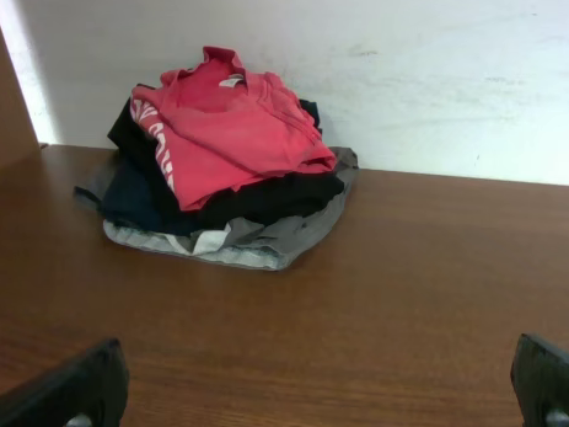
Using depth, how far is point (517, 174) from point (536, 222)? Answer: About 12.5 centimetres.
Point (517, 174) vs point (536, 222), which is nearer the lens? Answer: Point (536, 222).
Would you say point (224, 155) or point (332, 96) is farther from the camera? Answer: Point (332, 96).
Find which of point (468, 236) and point (311, 37) lies farther from the camera. Answer: Point (311, 37).
Depth reading at point (10, 83)? Answer: About 64.6 centimetres.
What is the true 3D distance from point (224, 155) to point (332, 96)? Answer: About 25.5 centimetres.
For the log: distance between point (468, 236) and point (311, 37)? Answer: About 33.5 centimetres.
